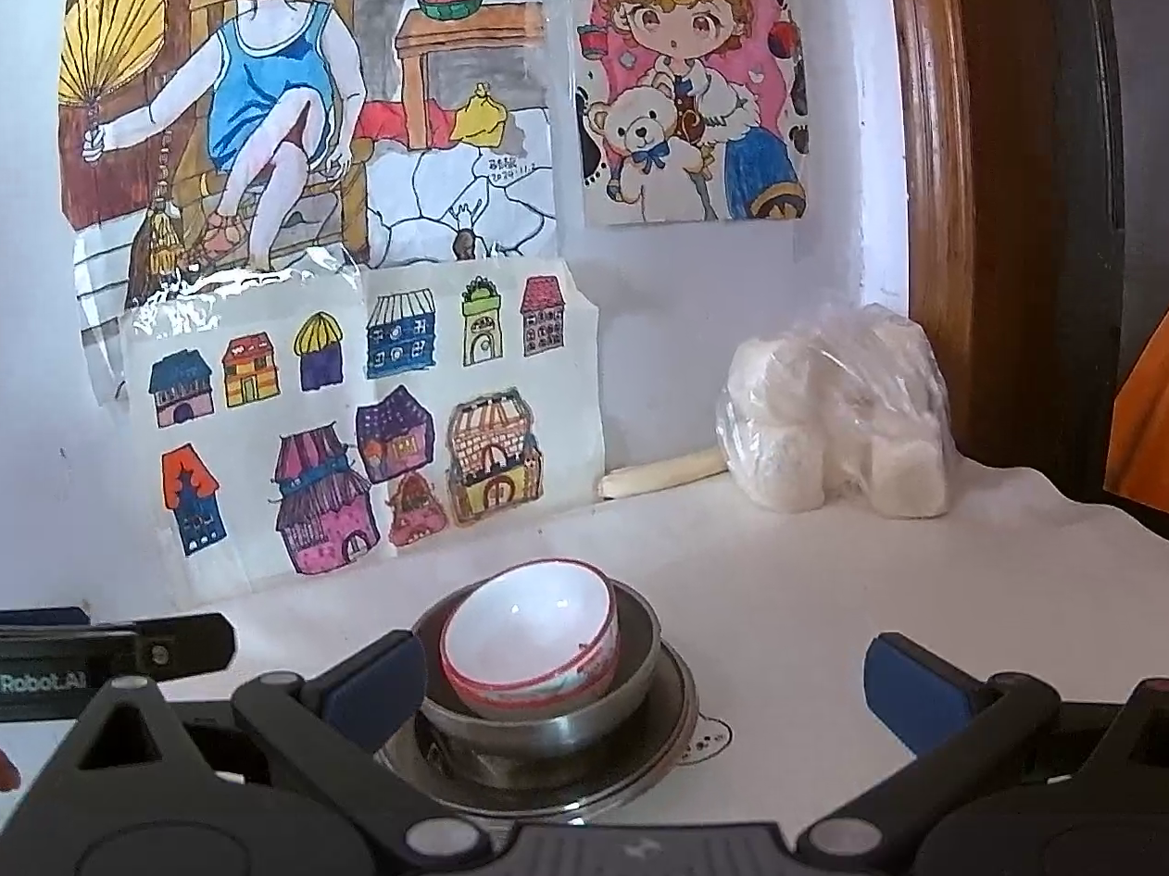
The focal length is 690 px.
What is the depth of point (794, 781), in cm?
29.6
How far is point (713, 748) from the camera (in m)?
0.32
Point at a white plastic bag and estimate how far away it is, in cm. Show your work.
Position in the image: (839, 407)
Edges: (719, 411), (948, 411)
Size in pixels = 948 - 719 = 229 px
Real size ≈ 19.0 cm
Distance from the camera = focal length * real size / size in pixels = 690 * 19.0 / 229 = 57.2 cm
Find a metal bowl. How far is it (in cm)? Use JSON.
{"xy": [567, 733], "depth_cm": 27.4}
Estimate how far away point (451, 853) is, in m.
0.05
